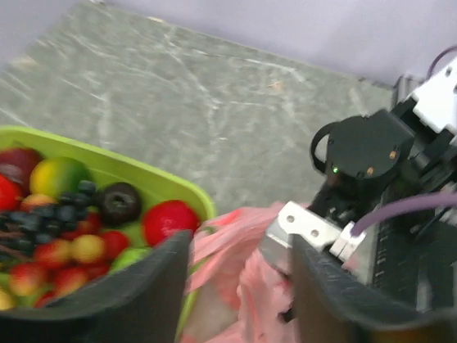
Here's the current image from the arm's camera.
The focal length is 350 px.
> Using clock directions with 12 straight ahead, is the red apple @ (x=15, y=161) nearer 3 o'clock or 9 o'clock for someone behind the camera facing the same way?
9 o'clock
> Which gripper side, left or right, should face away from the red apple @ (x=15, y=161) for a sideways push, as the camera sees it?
right
